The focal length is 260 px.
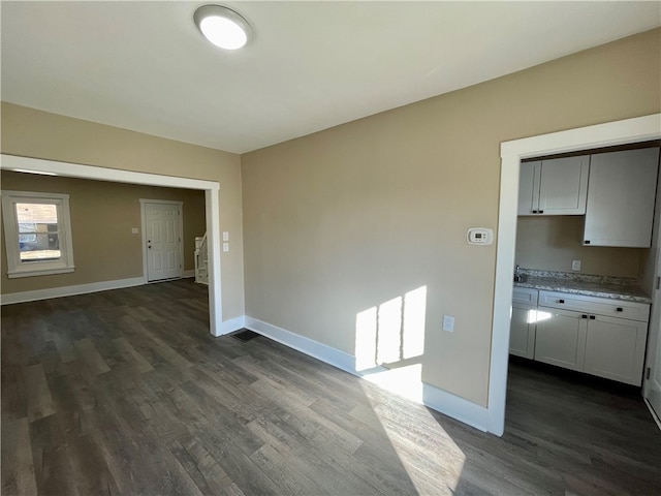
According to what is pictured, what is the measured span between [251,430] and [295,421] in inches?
13.6

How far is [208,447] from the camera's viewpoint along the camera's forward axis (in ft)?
6.00

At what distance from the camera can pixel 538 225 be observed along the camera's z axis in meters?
3.15

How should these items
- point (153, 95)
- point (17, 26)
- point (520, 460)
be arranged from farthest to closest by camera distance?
point (153, 95)
point (520, 460)
point (17, 26)

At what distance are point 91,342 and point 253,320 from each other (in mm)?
2064

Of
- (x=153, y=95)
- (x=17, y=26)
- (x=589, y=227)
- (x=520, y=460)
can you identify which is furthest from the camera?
(x=589, y=227)

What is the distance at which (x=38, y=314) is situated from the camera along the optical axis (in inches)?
171

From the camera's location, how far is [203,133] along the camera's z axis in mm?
2930

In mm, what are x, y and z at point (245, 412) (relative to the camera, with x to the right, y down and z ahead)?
(-726, 1404, 2188)

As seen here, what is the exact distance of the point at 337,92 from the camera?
6.57 feet

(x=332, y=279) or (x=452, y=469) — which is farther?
(x=332, y=279)

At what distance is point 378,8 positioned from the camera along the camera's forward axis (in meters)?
1.21

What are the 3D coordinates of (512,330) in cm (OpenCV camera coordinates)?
(206, 93, 290)

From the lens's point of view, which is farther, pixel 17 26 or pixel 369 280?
pixel 369 280

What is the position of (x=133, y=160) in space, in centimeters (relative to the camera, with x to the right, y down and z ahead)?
(-216, -96, 281)

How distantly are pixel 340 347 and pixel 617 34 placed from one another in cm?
307

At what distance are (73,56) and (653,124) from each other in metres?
3.33

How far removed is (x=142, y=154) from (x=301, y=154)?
177cm

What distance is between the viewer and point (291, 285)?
3307 mm

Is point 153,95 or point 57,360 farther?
point 57,360

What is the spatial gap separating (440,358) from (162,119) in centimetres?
339

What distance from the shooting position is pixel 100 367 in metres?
2.82

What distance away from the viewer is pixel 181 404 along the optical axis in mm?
2275
